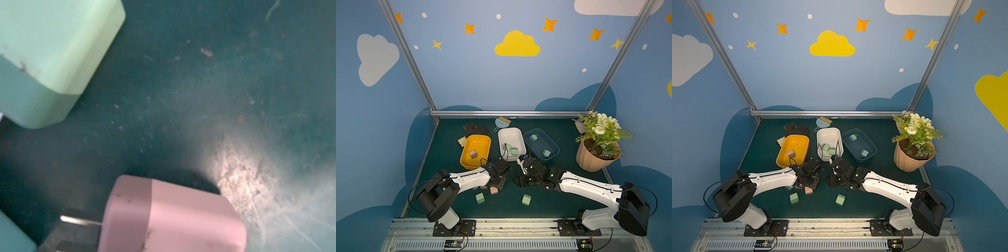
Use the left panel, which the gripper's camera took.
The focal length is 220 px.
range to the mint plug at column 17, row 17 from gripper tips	0.092 metres
